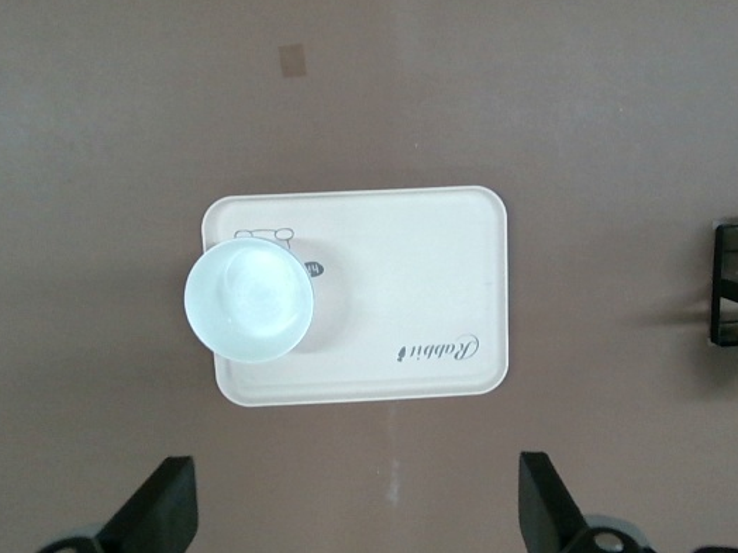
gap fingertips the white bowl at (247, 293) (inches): 16
